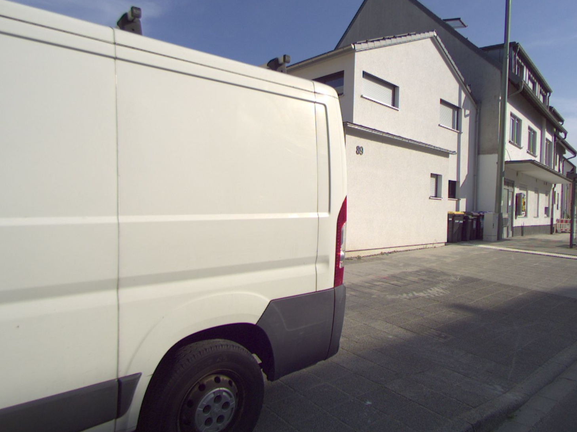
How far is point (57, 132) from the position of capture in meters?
1.61

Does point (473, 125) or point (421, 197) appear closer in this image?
point (421, 197)

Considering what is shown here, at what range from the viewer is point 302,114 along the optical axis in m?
2.43

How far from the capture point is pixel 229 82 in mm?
2091

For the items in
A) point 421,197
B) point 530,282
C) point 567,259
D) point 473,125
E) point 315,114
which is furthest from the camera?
point 473,125

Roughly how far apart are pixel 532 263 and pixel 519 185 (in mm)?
10375

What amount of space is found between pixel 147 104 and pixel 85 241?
25.6 inches

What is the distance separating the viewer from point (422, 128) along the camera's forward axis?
13.2 m

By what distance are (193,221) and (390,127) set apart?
1089 cm

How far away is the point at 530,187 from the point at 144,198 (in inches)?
887

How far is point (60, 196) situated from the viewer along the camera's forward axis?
5.40 feet

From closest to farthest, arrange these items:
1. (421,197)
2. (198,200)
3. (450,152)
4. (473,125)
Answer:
(198,200) → (421,197) → (450,152) → (473,125)

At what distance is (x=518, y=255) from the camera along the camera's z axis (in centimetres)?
1039

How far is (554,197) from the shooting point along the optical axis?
24.9 metres

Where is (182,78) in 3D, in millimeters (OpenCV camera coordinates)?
(-524, -658, 1962)

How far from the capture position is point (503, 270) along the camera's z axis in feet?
28.1

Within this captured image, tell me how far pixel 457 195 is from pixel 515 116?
19.2 feet

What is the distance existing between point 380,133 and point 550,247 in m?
7.40

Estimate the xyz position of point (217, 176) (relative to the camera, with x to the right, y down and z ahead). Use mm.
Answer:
(-370, -200, 2054)

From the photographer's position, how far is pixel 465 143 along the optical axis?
1561 cm

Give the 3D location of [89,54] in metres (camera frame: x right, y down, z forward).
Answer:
(-0.84, -0.66, 1.68)

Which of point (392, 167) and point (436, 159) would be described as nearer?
point (392, 167)

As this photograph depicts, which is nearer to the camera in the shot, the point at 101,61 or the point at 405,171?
the point at 101,61
